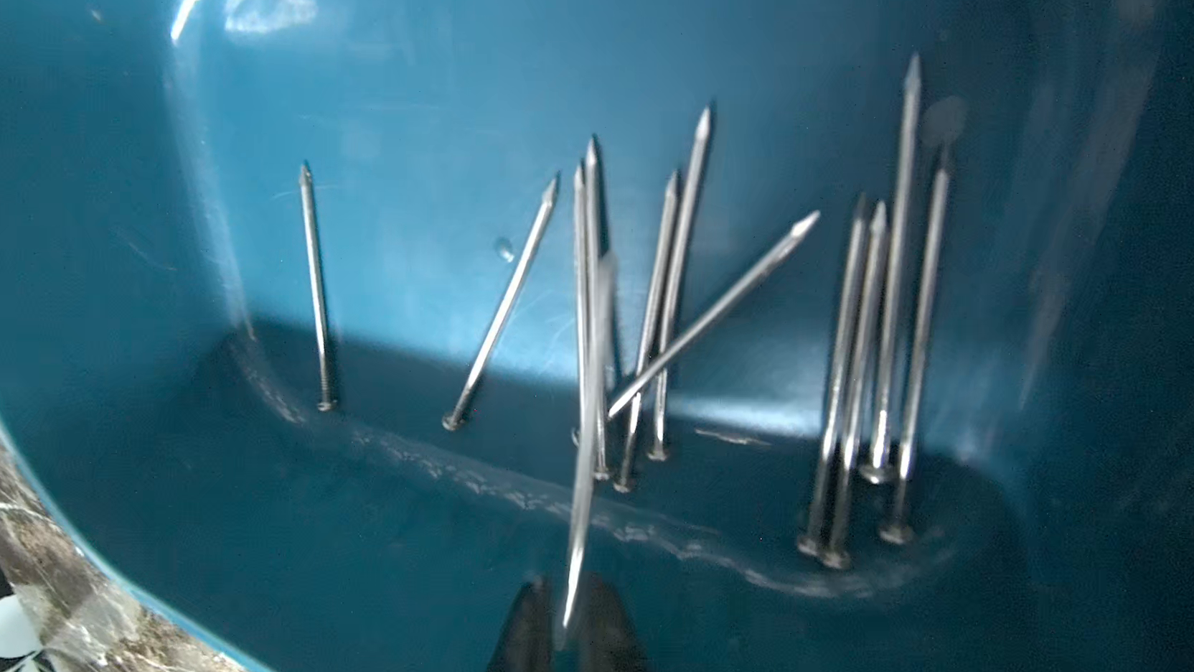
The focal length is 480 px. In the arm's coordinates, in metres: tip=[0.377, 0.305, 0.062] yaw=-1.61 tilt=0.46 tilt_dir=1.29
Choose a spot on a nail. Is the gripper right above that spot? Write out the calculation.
Nail: at (455, 418)
Spot straight below the gripper: (625, 485)
Error right in the picture ≈ -0.052 m
Error up in the picture ≈ 0.007 m
Picture right, in the arm's axes = (cos(yaw), sin(yaw)) = (cos(-1.61), sin(-1.61)) = (-0.039, -0.999)
Picture up, in the arm's axes = (-sin(yaw), cos(yaw)) = (0.999, -0.039)
Move = error right × picture right + error up × picture up = -0.052 × (-0.039, -0.999) + 0.007 × (0.999, -0.039) = (0.009, 0.052) m
New position = tip + move = (0.377, 0.305) + (0.009, 0.052) = (0.386, 0.357) m
Length of the move = √(0.009² + 0.052²) = 0.053 m
Lined up (within 0.02 m)? 0.053 ≥ 0.02, so no
